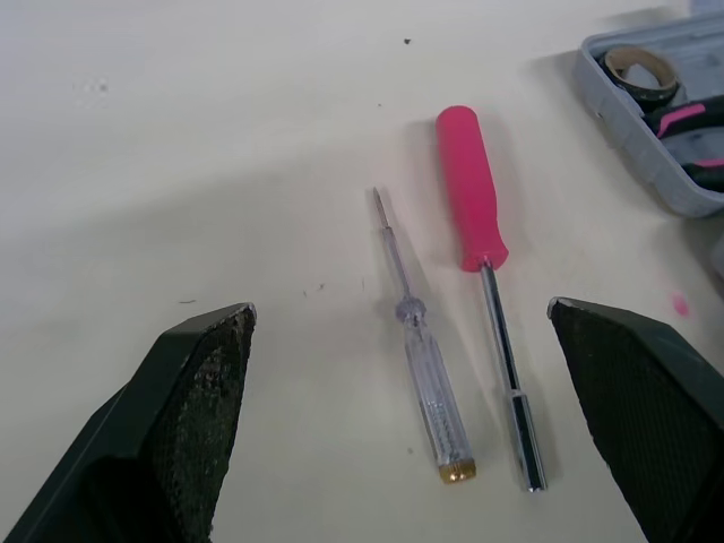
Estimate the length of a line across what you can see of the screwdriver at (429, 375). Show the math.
Real size ~ 12.6 cm
Opposite edges: (375, 189), (460, 479)
Size in pixels = sqrt((460 - 375)**2 + (479 - 189)**2) = 302 px
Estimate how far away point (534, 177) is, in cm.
21.2
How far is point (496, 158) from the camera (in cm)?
21.6
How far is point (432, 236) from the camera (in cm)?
19.6
